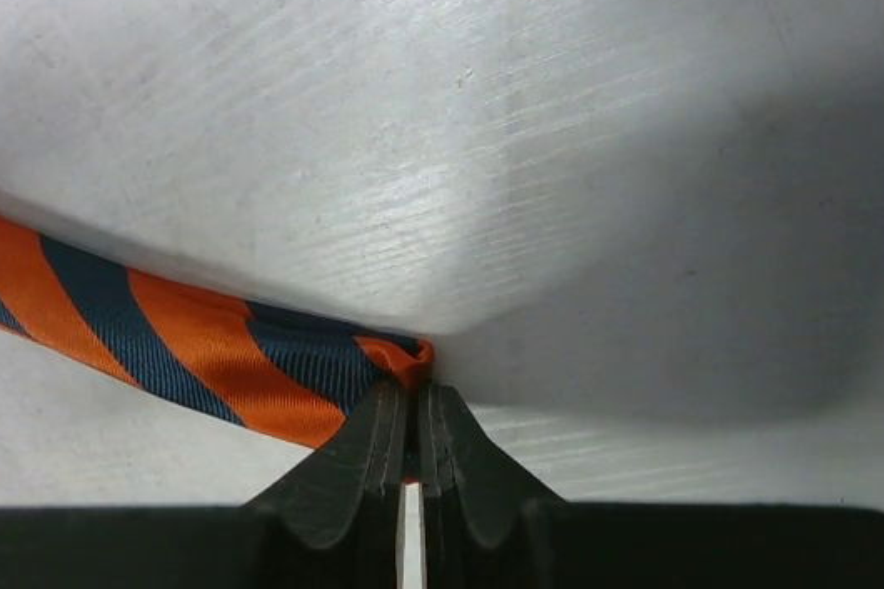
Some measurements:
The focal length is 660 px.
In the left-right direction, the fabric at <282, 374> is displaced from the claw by 2.8 cm to the left.
